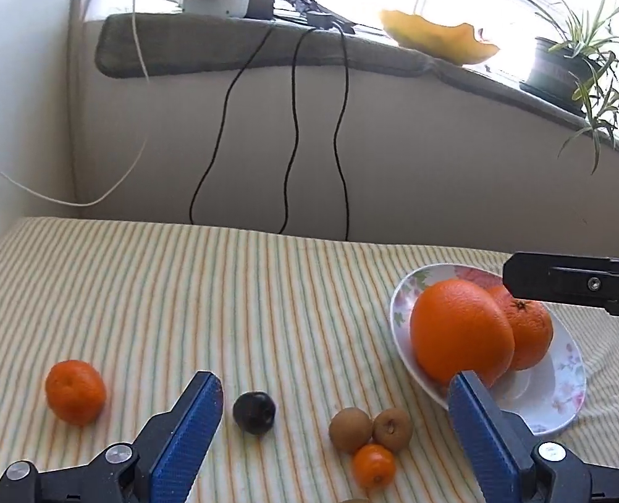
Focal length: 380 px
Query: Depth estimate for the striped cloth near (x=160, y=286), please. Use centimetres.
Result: 28.8
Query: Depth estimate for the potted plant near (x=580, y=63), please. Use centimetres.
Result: 44.6
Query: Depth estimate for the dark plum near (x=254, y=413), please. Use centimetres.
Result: 19.9
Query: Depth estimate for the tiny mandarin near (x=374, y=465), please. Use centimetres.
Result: 17.8
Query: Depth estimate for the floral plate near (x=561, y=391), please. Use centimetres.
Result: 23.4
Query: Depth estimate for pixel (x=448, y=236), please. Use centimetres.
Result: 61.6
